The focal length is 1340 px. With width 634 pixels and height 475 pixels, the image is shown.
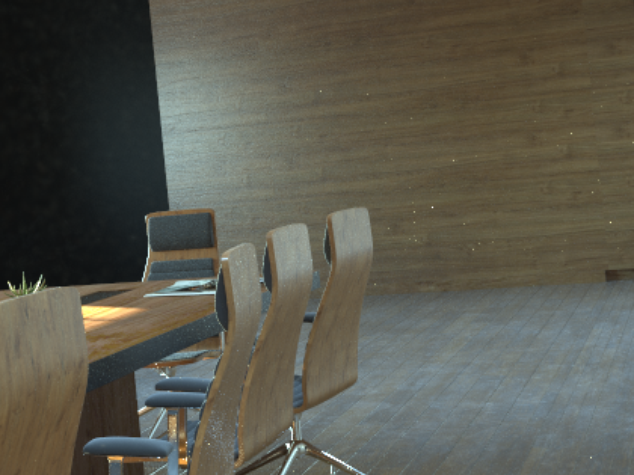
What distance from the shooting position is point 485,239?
1207cm

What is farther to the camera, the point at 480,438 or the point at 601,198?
the point at 601,198

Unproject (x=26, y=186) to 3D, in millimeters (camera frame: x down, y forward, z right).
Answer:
(-517, 13365, -2945)

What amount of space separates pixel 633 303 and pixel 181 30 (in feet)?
16.4

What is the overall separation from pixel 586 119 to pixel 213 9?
3576 millimetres

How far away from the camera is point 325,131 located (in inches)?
487

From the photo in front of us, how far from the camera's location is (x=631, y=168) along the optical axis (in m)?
11.7

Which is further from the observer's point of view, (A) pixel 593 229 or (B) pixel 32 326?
(A) pixel 593 229

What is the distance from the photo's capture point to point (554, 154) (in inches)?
466

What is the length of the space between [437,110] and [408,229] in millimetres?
1108

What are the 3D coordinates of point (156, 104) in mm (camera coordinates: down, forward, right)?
(-1295, 12911, -1566)

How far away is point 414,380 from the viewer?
25.5ft

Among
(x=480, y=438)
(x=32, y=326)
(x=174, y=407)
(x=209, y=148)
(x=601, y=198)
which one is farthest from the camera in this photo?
(x=209, y=148)

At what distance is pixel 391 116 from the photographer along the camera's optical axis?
12198 mm

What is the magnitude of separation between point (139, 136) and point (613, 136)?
4456mm

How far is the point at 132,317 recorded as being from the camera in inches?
200

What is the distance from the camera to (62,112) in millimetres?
13191

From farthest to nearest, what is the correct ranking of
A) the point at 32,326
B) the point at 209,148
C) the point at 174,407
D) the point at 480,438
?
the point at 209,148 → the point at 480,438 → the point at 174,407 → the point at 32,326

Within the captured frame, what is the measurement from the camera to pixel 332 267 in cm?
507

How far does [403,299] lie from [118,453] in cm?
859

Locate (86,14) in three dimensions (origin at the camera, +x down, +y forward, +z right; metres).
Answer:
(-2.21, 13.02, -2.28)

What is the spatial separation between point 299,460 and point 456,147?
645cm

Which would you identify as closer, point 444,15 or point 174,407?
point 174,407
